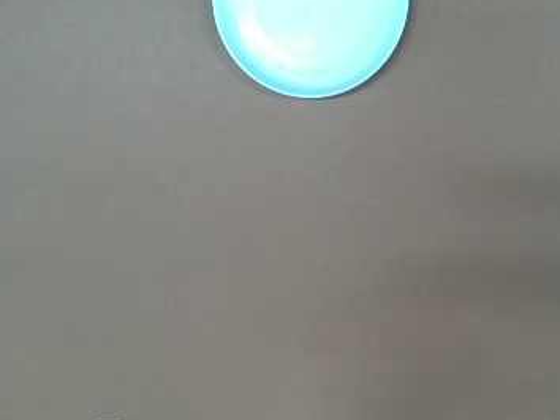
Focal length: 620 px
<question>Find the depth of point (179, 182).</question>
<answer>64.9 cm</answer>
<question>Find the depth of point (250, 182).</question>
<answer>63.8 cm</answer>
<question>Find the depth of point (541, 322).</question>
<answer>62.0 cm</answer>
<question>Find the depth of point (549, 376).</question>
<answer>62.9 cm</answer>
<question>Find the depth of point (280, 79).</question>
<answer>60.4 cm</answer>
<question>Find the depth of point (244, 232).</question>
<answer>64.9 cm</answer>
